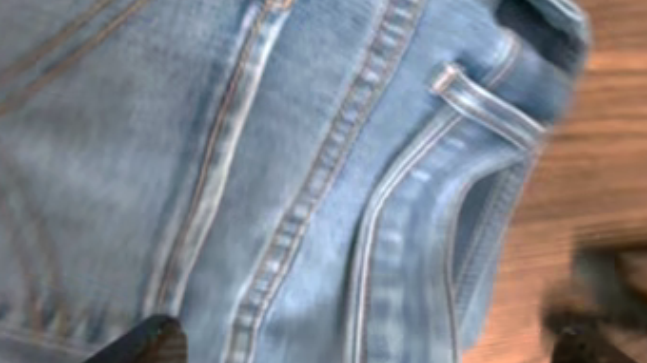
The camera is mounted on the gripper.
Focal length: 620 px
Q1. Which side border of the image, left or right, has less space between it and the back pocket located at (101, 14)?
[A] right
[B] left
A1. [B] left

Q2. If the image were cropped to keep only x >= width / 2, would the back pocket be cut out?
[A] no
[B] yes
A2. [B] yes

